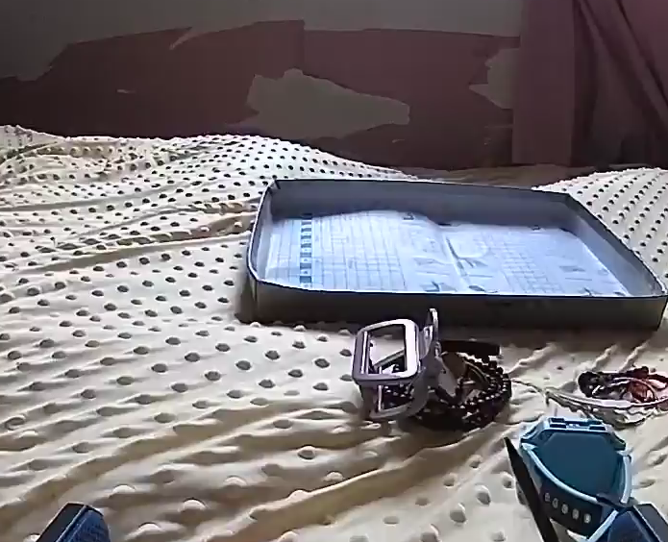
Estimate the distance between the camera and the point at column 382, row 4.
It's about 128.1 cm away.
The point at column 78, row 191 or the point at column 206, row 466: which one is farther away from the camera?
The point at column 78, row 191 is the farther one.
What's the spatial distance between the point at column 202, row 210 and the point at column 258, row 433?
Just about 39.0 cm.
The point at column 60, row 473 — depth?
Somewhere near 22.7 cm.
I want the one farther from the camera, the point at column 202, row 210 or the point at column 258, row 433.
The point at column 202, row 210 lies farther out.
